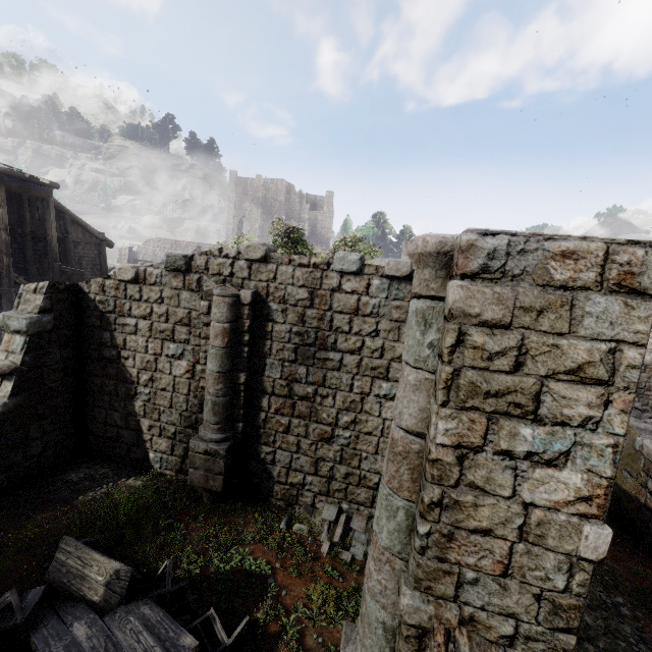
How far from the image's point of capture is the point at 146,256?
44438 millimetres

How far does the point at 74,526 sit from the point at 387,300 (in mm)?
8669

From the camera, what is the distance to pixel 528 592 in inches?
102

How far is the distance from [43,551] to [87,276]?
20.2 m

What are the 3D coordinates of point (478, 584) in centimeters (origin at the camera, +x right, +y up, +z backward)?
(124, -211, -266)

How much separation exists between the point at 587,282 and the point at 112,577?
7990 mm

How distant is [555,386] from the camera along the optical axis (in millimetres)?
2365

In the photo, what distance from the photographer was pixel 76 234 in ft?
69.0

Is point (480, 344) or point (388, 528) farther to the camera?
point (388, 528)

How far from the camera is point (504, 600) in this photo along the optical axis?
8.64 feet

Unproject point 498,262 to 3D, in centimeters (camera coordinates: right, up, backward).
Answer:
(124, 46, -234)

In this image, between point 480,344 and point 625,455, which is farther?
point 625,455

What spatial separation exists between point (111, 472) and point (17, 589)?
358 cm

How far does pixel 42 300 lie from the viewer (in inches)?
323

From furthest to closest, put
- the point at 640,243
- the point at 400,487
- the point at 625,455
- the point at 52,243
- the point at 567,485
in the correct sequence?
1. the point at 52,243
2. the point at 625,455
3. the point at 400,487
4. the point at 567,485
5. the point at 640,243

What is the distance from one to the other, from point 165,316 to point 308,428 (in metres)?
4.80

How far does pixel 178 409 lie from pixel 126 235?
259ft

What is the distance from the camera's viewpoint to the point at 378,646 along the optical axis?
10.8 feet

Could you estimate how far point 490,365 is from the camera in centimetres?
243

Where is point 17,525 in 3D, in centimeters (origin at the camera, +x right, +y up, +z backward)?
(-676, -437, -715)

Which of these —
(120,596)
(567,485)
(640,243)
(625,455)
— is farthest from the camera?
(625,455)

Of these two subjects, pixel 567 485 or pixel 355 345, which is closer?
pixel 567 485

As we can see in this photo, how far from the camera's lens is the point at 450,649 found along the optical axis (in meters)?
2.66
